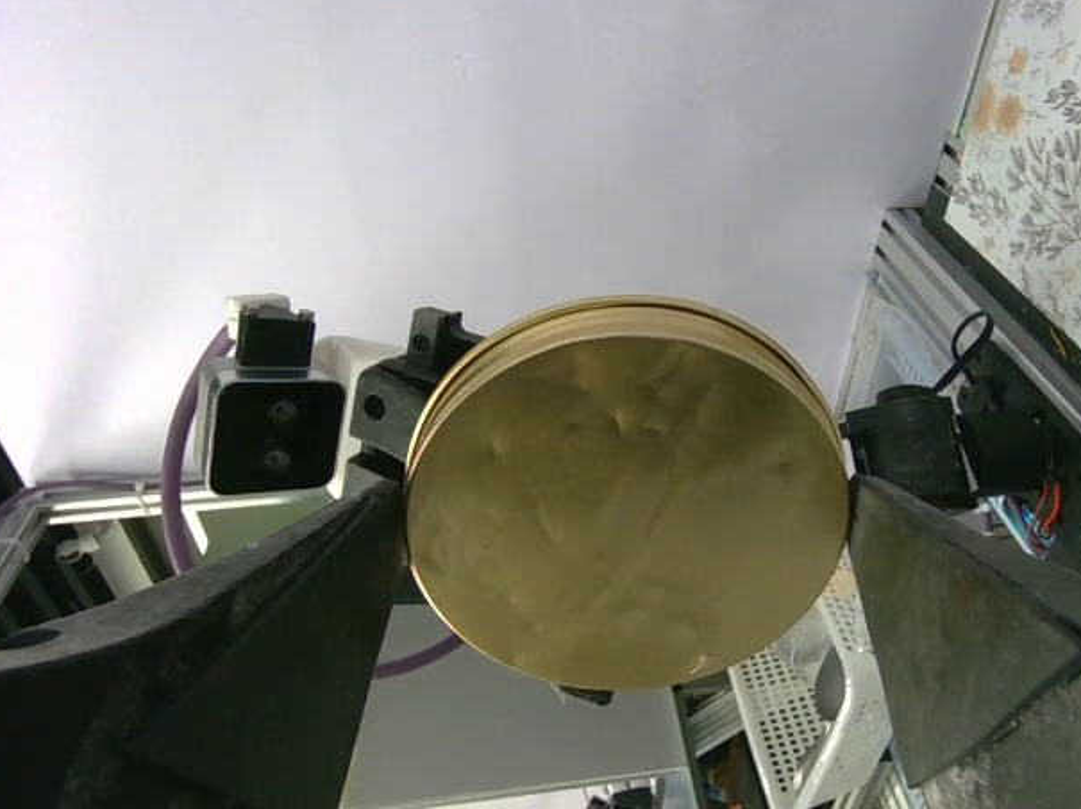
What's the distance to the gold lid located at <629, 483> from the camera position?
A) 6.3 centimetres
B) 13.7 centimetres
B
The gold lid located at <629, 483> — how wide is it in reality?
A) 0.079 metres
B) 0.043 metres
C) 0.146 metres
A
